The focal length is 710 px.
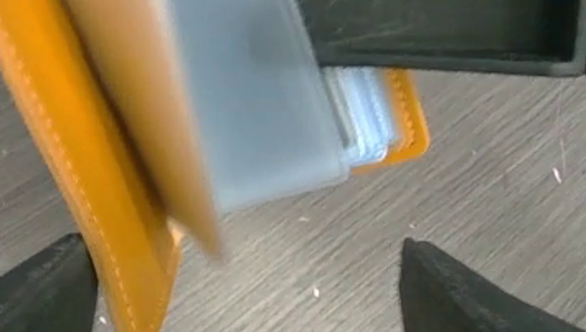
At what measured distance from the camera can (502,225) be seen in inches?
14.61

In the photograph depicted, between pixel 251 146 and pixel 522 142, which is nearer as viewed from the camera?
pixel 251 146

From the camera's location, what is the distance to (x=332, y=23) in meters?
0.180

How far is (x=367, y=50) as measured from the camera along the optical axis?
180 mm

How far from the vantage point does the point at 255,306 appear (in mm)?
309

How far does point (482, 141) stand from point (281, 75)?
220 millimetres

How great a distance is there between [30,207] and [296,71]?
0.151 meters

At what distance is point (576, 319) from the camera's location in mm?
376

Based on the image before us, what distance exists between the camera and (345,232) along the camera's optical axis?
33.5 cm

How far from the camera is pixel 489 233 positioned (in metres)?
0.367

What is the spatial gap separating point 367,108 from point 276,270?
14.1cm

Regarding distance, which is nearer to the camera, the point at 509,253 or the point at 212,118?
the point at 212,118

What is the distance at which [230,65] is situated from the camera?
0.185m

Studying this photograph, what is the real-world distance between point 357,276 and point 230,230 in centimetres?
6.5

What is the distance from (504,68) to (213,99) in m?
0.073

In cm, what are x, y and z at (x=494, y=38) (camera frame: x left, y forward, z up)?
(-4.9, 17.7, 3.1)

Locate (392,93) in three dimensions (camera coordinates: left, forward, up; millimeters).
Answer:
(-26, 194, 20)

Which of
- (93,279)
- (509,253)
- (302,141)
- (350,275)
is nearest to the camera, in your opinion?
(93,279)

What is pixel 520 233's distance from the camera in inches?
14.74

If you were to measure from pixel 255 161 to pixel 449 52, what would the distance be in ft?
0.188

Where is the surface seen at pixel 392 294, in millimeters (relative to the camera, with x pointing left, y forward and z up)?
(-46, 337, -60)

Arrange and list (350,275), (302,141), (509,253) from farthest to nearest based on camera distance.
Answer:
(509,253) > (350,275) > (302,141)
